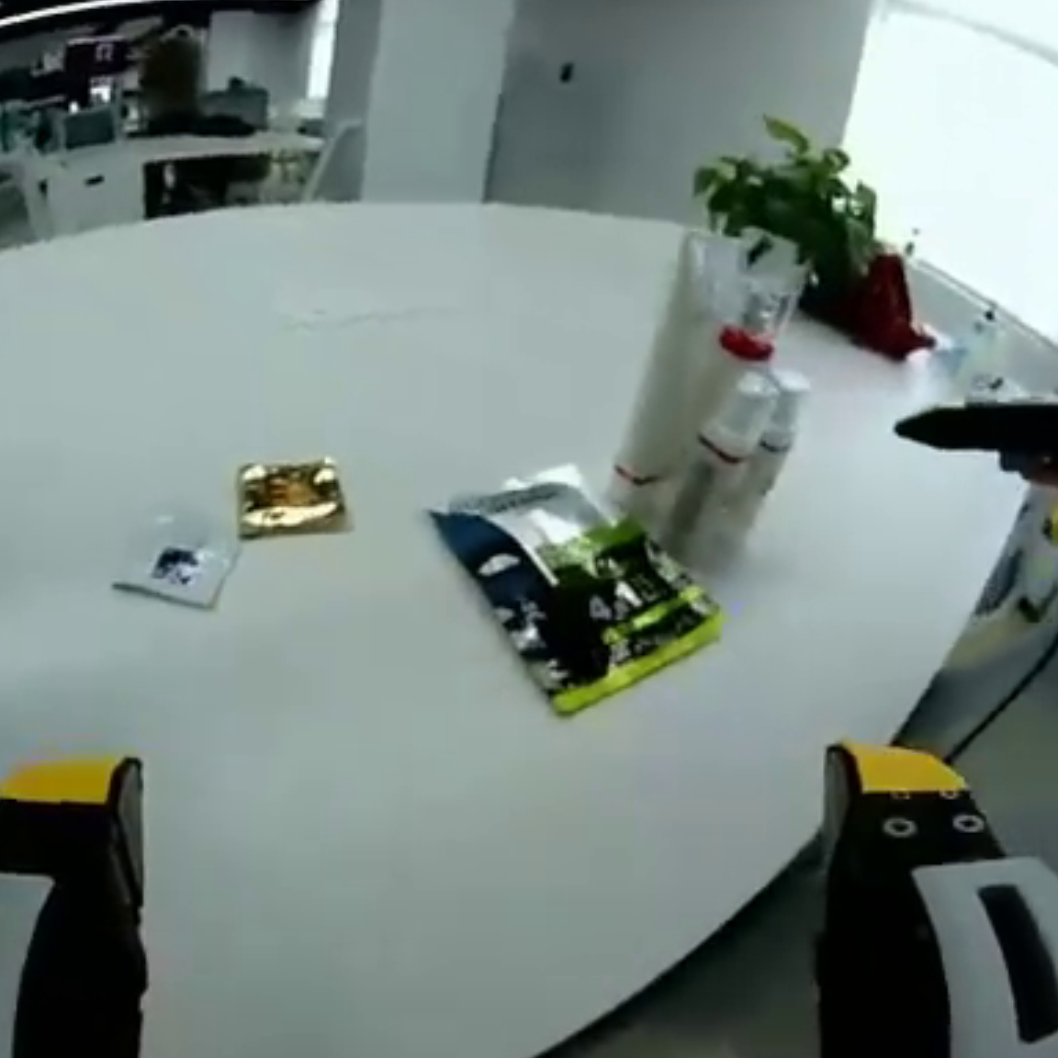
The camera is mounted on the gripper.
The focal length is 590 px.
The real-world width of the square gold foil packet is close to 0.06 m.
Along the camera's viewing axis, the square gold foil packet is 0.35 m out.
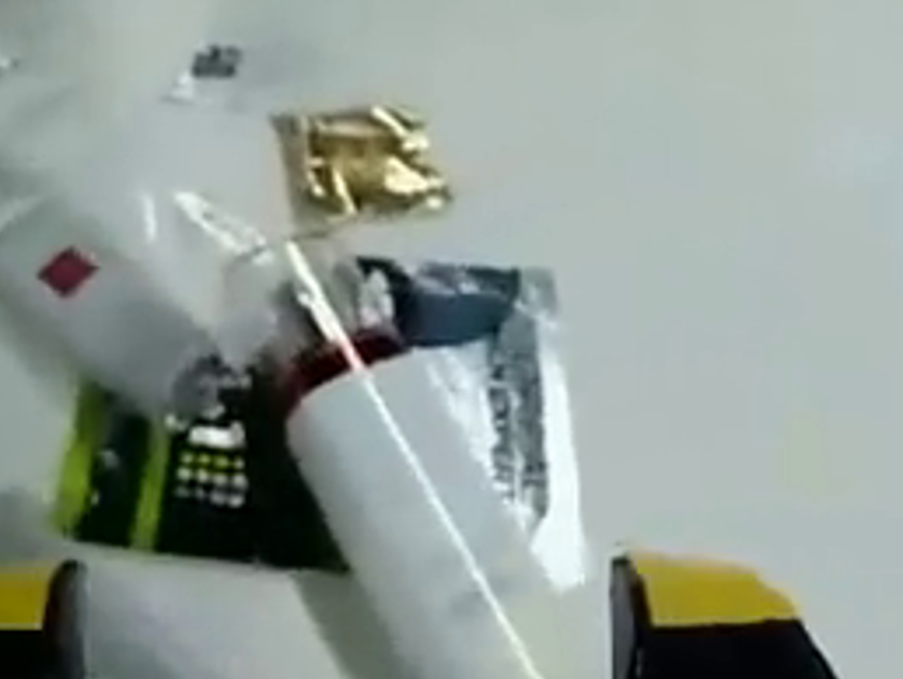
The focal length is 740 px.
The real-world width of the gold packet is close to 0.06 m.
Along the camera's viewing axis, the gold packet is 0.31 m out.
